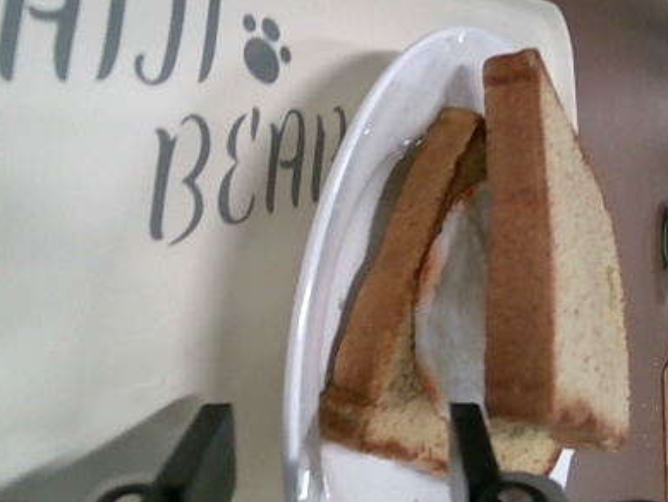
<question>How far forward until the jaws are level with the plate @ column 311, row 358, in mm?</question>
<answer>Approximately 13mm</answer>
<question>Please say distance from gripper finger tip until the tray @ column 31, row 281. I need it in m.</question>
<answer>Approximately 0.080m</answer>
